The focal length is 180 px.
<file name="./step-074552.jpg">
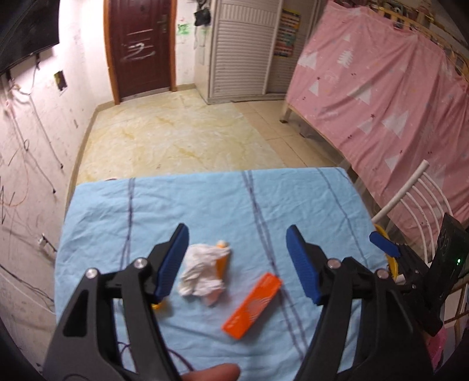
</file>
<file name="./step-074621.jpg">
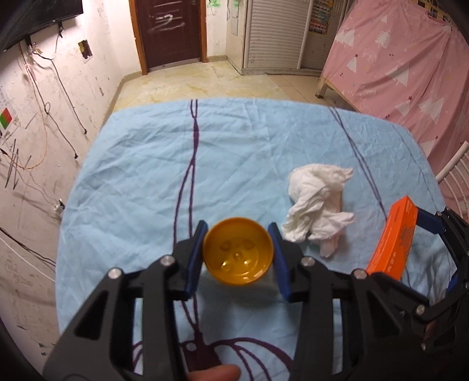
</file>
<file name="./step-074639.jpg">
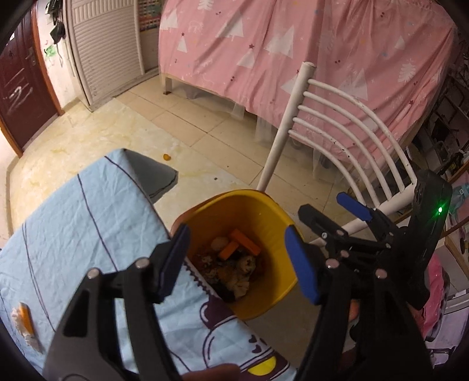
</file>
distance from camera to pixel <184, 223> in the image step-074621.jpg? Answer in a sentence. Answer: The depth of pixel <184, 223> in the image step-074621.jpg is 14 cm.
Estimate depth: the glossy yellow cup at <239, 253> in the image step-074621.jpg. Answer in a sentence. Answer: The distance from the camera to the glossy yellow cup at <239, 253> in the image step-074621.jpg is 10 cm.
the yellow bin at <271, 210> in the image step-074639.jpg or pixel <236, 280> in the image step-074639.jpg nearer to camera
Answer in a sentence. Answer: Between pixel <236, 280> in the image step-074639.jpg and the yellow bin at <271, 210> in the image step-074639.jpg, the nearer to the camera turns out to be the yellow bin at <271, 210> in the image step-074639.jpg.
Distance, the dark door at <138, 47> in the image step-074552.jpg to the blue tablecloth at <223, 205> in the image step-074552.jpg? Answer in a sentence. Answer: The vector from the dark door at <138, 47> in the image step-074552.jpg to the blue tablecloth at <223, 205> in the image step-074552.jpg has a length of 243 cm.
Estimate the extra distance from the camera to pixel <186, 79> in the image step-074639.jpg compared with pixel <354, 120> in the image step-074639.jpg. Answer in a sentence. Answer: Along the viewing axis, pixel <186, 79> in the image step-074639.jpg lies beyond pixel <354, 120> in the image step-074639.jpg by 98 cm.
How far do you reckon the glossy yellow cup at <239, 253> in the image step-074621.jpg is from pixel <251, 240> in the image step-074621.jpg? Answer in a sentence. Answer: distance from the glossy yellow cup at <239, 253> in the image step-074621.jpg to pixel <251, 240> in the image step-074621.jpg is roughly 1 cm
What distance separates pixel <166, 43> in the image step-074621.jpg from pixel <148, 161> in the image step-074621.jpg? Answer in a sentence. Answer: Pixel <148, 161> in the image step-074621.jpg lies at a distance from pixel <166, 43> in the image step-074621.jpg of about 243 cm.
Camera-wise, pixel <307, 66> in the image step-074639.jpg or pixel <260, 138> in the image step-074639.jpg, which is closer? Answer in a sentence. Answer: Of pixel <307, 66> in the image step-074639.jpg and pixel <260, 138> in the image step-074639.jpg, nearest the camera position is pixel <307, 66> in the image step-074639.jpg.
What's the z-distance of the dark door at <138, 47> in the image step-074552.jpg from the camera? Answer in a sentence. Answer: The range from the camera to the dark door at <138, 47> in the image step-074552.jpg is 148 cm.
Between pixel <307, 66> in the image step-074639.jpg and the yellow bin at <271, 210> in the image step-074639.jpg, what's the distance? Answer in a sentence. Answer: Measured in 3D, the distance from pixel <307, 66> in the image step-074639.jpg to the yellow bin at <271, 210> in the image step-074639.jpg is 31 cm.
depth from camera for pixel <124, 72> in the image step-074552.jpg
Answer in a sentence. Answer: The estimated depth of pixel <124, 72> in the image step-074552.jpg from the camera is 164 cm.
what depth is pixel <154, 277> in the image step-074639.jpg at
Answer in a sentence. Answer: The range from the camera to pixel <154, 277> in the image step-074639.jpg is 7 cm.
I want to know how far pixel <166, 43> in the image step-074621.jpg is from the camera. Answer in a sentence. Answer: The distance between the lens and pixel <166, 43> in the image step-074621.jpg is 163 cm.
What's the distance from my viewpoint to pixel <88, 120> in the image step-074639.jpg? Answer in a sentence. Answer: The photo places pixel <88, 120> in the image step-074639.jpg at a depth of 129 cm.
